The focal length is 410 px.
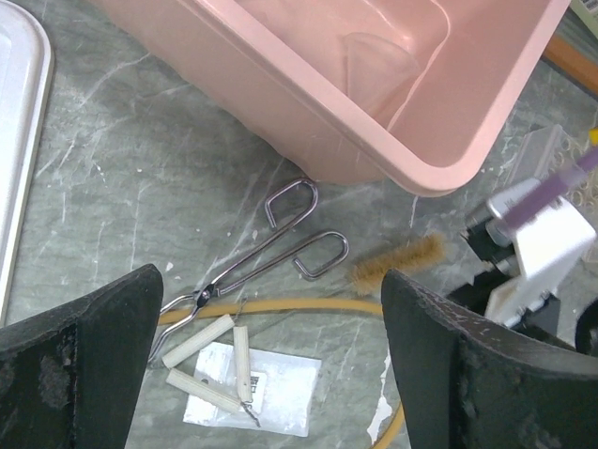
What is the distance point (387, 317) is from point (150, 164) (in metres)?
0.215

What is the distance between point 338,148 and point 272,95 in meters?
0.047

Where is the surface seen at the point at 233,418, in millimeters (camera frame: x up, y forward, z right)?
(-143, 295, -49)

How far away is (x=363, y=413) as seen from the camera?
333 millimetres

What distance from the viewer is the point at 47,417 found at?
7.7cm

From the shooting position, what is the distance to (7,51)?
9.82 inches

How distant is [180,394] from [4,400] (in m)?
0.241

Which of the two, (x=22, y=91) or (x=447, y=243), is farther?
(x=447, y=243)

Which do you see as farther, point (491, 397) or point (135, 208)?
point (135, 208)

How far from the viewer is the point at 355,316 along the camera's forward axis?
13.23 inches

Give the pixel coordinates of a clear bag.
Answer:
(284, 398)

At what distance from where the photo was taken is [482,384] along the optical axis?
0.074m

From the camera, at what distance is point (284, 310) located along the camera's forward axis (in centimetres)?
31.6

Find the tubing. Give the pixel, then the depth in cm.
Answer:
[294, 305], 31.8 cm

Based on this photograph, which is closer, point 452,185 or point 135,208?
point 452,185

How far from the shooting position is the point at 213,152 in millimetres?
304

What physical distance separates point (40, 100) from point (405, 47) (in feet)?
0.965

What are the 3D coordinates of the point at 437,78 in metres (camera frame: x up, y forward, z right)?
(0.105, 0.293, 0.099)

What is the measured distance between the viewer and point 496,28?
0.868 ft
